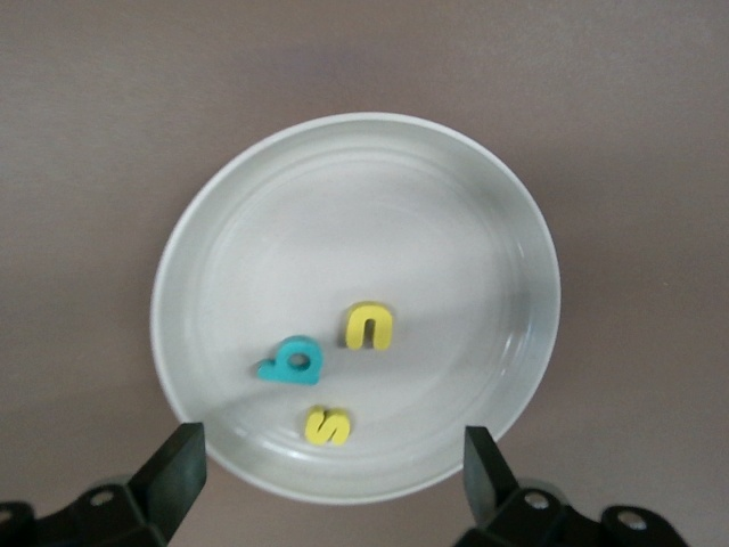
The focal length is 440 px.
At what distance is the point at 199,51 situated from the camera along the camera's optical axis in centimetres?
19.4

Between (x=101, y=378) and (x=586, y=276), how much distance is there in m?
0.270

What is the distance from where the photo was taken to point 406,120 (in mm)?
191

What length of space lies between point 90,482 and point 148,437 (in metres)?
0.041

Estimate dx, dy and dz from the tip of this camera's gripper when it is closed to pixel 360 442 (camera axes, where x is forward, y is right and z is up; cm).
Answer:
(8.3, 0.7, -3.4)

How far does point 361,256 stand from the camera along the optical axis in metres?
0.222

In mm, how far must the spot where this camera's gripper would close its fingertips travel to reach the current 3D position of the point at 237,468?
86

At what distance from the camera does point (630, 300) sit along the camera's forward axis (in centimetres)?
26.4

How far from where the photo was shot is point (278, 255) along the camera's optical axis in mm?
214

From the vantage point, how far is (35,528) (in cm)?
10.2

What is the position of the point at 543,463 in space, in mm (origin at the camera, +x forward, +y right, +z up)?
(284, 115, -122)

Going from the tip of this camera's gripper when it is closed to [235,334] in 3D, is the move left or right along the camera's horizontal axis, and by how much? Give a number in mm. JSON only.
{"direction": "left", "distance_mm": 55}

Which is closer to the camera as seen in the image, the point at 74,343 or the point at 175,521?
the point at 175,521

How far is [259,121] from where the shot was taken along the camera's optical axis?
205mm

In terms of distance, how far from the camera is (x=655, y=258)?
260 mm

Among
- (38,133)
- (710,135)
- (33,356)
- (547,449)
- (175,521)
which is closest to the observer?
(175,521)

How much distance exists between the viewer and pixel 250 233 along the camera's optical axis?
206mm

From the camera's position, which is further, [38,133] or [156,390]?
[156,390]

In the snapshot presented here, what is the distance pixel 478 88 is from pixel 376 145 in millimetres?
64

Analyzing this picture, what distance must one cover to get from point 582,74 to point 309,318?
0.619 ft

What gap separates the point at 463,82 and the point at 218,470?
245 millimetres

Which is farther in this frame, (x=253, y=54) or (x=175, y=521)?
(x=253, y=54)

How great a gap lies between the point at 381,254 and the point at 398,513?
169 mm

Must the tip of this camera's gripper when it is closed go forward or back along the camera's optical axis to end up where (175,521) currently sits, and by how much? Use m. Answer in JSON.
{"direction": "back", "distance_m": 0.038}

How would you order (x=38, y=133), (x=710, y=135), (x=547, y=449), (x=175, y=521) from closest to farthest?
(x=175, y=521) < (x=38, y=133) < (x=710, y=135) < (x=547, y=449)

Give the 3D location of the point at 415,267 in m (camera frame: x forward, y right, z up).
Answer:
(0.229, 0.025, 0.004)

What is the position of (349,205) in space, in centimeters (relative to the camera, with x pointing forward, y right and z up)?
(21.4, -0.9, 3.4)
